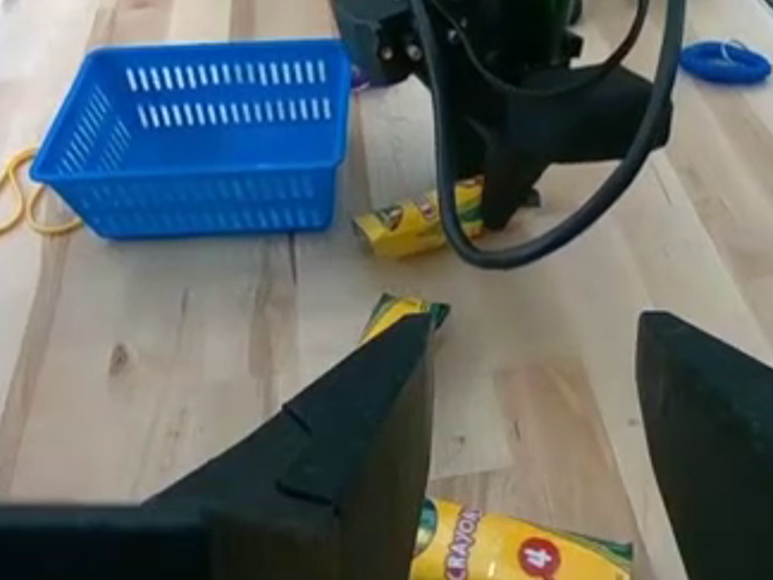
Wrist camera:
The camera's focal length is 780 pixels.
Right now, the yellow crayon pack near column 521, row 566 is 20 centimeters from the gripper tips.
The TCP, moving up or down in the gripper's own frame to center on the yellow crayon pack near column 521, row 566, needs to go 16 centimeters down.
